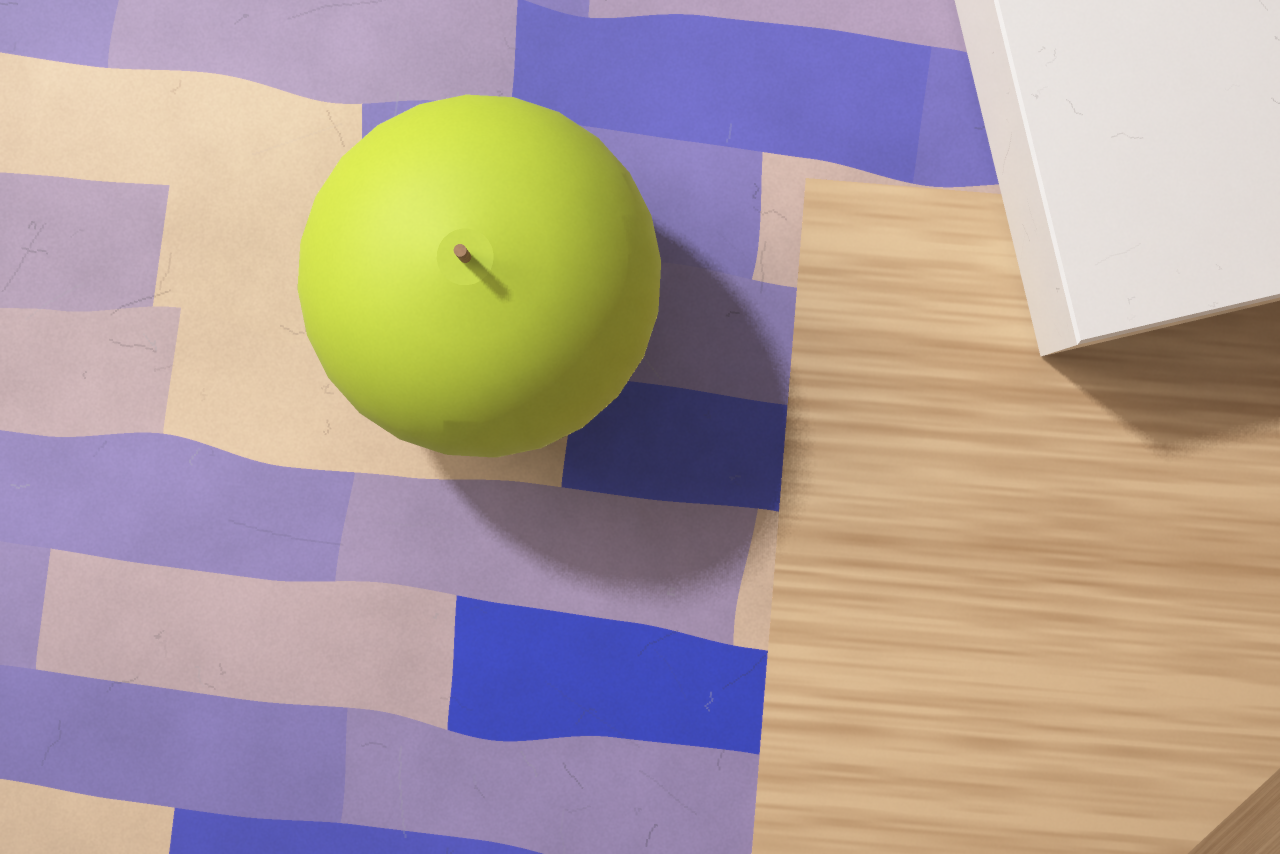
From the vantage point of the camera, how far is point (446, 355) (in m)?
0.366

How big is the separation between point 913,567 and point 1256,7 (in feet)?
0.490

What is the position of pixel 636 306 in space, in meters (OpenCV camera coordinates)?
(-0.001, -0.025, 0.381)

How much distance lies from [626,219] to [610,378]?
0.034 meters

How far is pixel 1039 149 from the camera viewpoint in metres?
0.398

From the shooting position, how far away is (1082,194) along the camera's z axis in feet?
1.305

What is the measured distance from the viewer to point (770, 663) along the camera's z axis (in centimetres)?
43.3

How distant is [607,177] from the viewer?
14.92 inches

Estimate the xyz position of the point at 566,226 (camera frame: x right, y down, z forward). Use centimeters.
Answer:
(-1.5, -4.1, 36.7)

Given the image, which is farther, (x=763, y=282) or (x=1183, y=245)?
(x=763, y=282)

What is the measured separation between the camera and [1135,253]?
39.7 centimetres

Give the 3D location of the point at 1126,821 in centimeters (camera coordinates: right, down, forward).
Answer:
(11.7, 9.5, 43.1)

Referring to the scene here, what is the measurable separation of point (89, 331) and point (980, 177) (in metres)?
0.219

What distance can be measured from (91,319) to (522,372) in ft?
0.422

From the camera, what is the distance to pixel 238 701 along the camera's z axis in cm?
43.3

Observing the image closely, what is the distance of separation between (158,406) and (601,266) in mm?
129

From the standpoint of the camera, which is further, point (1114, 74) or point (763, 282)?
point (763, 282)

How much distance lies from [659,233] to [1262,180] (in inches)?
5.45

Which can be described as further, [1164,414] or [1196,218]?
[1164,414]

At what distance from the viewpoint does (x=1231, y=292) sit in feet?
1.303

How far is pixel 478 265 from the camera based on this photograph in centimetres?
36.2
